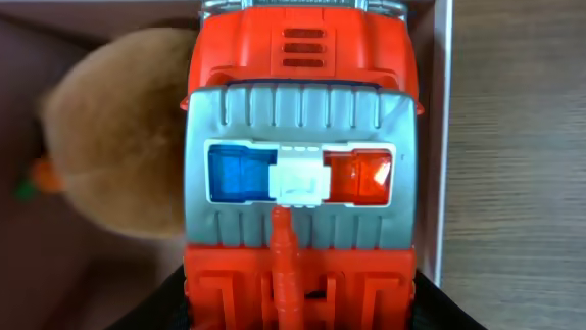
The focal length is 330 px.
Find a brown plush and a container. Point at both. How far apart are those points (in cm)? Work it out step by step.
Brown plush: at (114, 116), depth ≈ 11.9 cm
Container: at (44, 22), depth ≈ 15.3 cm
Difference in the image plane ≈ 7.0 cm
Depth difference = 15.3 − 11.9 = 3.4 cm
Distance = √(difference in the image plane² + depth difference²) = √(7.0² + 3.4²) = 7.8 cm
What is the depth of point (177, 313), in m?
0.06
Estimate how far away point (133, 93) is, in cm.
12.0
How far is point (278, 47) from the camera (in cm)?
6.6
